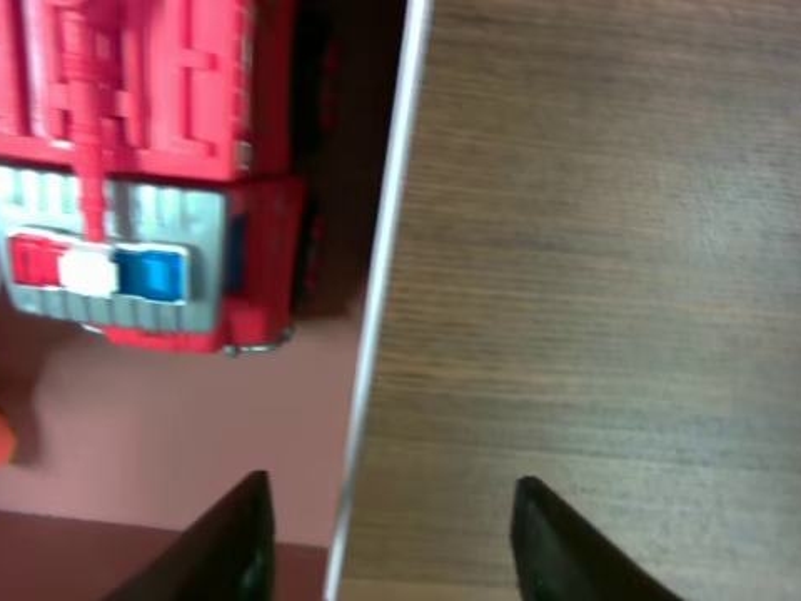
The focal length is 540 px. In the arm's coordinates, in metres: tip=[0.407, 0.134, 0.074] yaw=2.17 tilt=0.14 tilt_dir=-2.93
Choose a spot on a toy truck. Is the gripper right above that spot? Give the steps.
Toy truck: pixel (139, 97)
Where the gripper would land: (391, 328)
Offset right in the image ≈ -0.042 m
Offset up in the image ≈ 0.066 m
Image right, in the arm's axes = (cos(yaw), sin(yaw)) = (cos(2.17), sin(2.17)) = (-0.564, 0.826)
Image up, in the arm's axes = (-sin(yaw), cos(yaw)) = (-0.826, -0.564)
Move = offset right · image right + offset up · image up = -0.042 · (-0.564, 0.826) + 0.066 · (-0.826, -0.564) = (-0.031, -0.072) m
Goal = tip + move = (0.407, 0.134) + (-0.031, -0.072) = (0.376, 0.062) m
Distance to move = √((-0.031)² + (-0.072)²) = 0.078 m
Lined up (within 0.02 m)? 0.078 ≥ 0.02, so no
